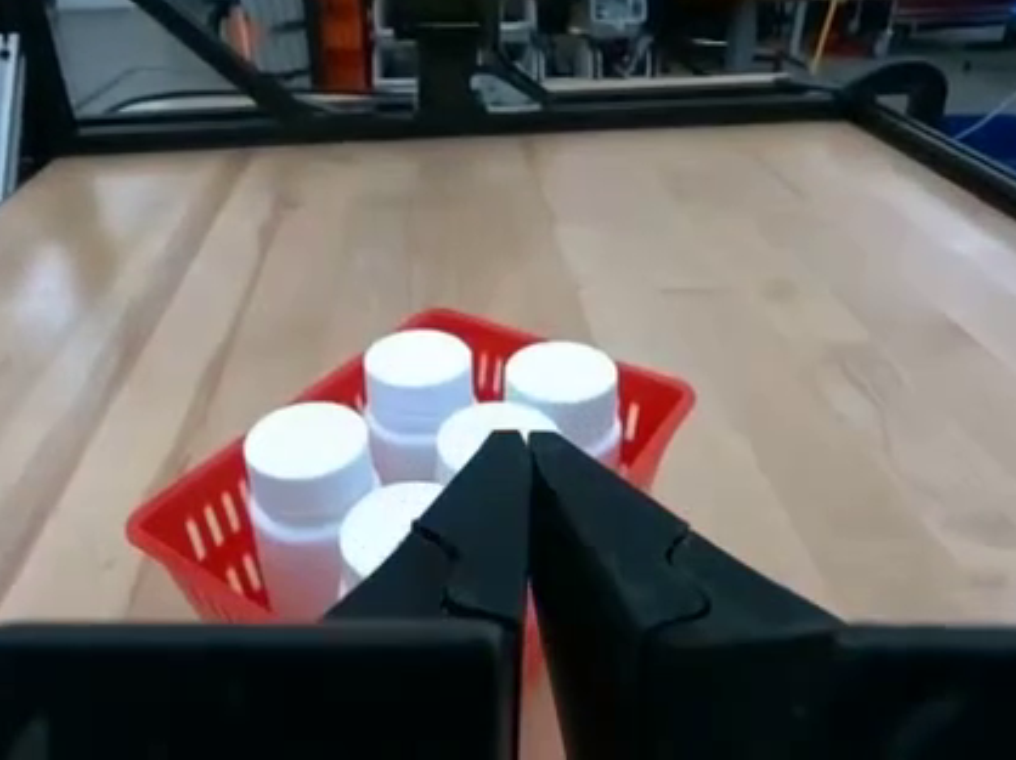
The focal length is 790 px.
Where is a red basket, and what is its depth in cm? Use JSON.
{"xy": [188, 528], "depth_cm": 23.6}
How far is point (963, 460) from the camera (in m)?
0.32
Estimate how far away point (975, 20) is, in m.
3.91
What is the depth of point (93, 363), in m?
0.41
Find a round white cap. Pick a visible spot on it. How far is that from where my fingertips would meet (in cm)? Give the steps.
Where the fingertips would meet: at (520, 463), depth ≈ 10.9 cm
Round white cap: at (307, 443), depth ≈ 22.5 cm
Ahead = object depth - fingertip depth = 22.5 - 10.9 = 11.6 cm
Right of the fingertips ≈ -5.0 cm
Down from the fingertips ≈ 1.4 cm
Total distance = √(ahead² + right² + down²) = √(11.6² + (-5.0)² + 1.4²) = 12.7 cm
